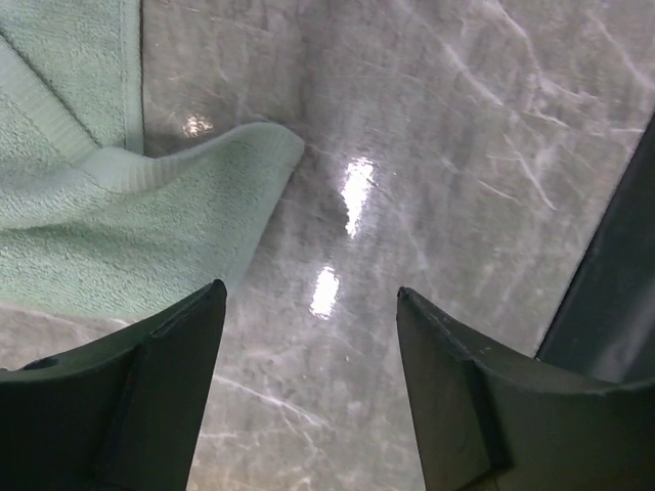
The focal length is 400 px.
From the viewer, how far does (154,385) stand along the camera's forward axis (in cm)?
9.1

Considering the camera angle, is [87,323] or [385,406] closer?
[87,323]

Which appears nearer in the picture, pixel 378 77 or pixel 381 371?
pixel 378 77

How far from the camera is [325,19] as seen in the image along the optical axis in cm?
16.8

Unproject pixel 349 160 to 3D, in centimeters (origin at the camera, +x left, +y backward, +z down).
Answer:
(-1.1, -18.9, -4.2)

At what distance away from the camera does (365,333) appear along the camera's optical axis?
22.4 centimetres

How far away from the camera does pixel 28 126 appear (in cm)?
16.6

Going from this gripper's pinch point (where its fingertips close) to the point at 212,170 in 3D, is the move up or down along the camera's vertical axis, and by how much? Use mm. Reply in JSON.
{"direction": "up", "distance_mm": 53}

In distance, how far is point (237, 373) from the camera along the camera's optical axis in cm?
22.2

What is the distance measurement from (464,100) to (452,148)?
0.073 feet

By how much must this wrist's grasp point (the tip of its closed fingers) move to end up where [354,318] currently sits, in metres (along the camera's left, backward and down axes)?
(-0.022, -0.070, 0.021)

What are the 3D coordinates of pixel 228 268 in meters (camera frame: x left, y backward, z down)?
(0.049, -0.200, 0.010)

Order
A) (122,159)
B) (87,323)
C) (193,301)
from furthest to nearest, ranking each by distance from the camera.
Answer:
(87,323), (122,159), (193,301)

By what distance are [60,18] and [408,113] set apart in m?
0.148

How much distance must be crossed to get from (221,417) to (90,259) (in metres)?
0.114

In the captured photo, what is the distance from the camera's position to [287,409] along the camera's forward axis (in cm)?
23.5

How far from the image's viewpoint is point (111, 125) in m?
0.171

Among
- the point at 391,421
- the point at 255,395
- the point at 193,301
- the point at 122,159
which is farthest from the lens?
the point at 391,421

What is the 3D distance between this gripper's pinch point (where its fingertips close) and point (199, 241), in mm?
74

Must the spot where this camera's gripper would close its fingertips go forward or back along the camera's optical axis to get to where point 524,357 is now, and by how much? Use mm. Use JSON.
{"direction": "back", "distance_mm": 63}

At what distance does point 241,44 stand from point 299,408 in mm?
194

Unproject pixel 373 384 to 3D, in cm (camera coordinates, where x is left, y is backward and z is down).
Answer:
(-2.8, -23.7, 8.1)

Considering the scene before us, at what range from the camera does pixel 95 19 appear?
0.157m

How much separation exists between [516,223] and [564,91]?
0.222 feet

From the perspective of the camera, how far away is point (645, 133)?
205mm

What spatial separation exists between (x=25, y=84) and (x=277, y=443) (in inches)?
8.79

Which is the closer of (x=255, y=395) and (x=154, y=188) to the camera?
(x=154, y=188)
